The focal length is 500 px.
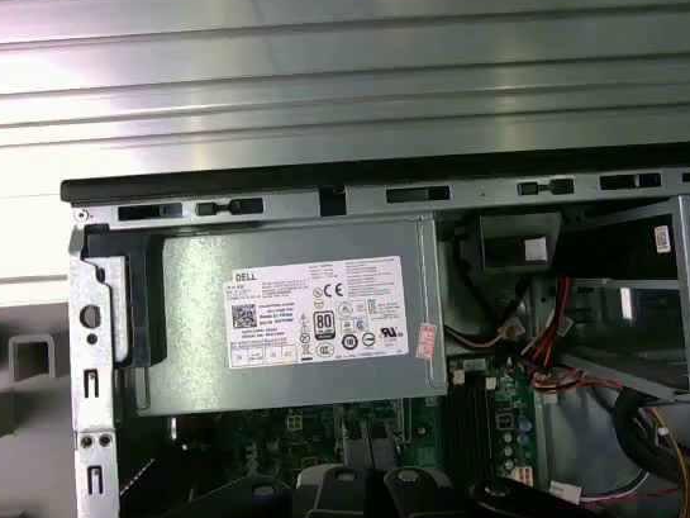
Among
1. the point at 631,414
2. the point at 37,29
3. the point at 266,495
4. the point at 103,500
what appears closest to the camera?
the point at 266,495

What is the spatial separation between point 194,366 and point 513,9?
1.169 feet

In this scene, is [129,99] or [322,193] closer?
[322,193]

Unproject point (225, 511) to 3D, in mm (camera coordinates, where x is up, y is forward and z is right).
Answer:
(-49, 96, -23)

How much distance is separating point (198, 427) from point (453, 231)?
0.228m

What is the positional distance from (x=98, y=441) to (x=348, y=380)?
0.340 ft

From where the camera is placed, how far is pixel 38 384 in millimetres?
359

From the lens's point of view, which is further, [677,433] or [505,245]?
[677,433]

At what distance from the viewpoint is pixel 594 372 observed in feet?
0.976

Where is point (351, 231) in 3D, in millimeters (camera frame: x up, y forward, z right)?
(12, 218, 3)

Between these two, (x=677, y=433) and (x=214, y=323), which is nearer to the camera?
(x=214, y=323)

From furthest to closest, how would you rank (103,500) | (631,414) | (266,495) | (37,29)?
1. (37,29)
2. (631,414)
3. (103,500)
4. (266,495)

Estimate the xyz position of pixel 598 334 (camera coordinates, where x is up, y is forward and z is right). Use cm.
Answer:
(-5.4, 35.9, 18.0)

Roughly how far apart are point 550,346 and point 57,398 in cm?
34.6

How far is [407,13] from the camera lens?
38.4cm

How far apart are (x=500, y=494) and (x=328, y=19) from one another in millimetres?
365

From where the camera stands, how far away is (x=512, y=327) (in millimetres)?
366

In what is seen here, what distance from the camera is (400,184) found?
0.210 metres

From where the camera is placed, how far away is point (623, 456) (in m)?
0.374

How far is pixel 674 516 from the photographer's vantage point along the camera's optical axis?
0.372 meters

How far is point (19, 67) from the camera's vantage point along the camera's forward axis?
37.1cm

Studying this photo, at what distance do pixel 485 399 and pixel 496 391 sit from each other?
0.40 inches

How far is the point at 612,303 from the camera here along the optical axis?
0.371 meters
